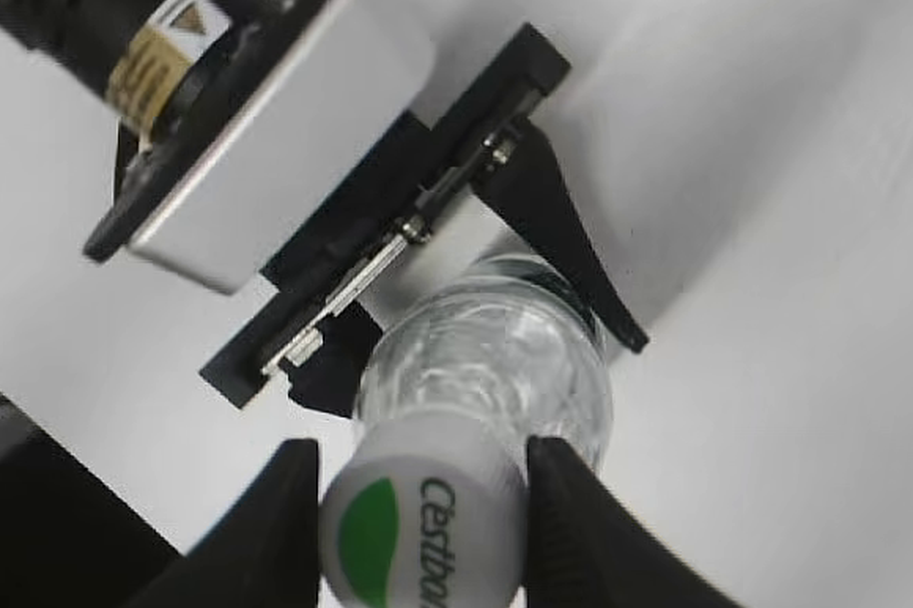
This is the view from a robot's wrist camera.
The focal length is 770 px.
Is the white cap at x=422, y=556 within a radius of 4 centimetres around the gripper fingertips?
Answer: yes
